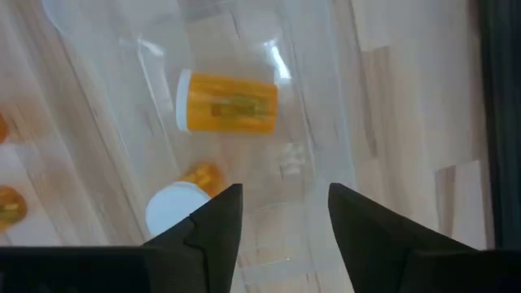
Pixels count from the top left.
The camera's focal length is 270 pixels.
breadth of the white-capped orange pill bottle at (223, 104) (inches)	1.7
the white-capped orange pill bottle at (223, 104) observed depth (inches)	7.2
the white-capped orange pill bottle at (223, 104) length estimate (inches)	2.7
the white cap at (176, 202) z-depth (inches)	6.5
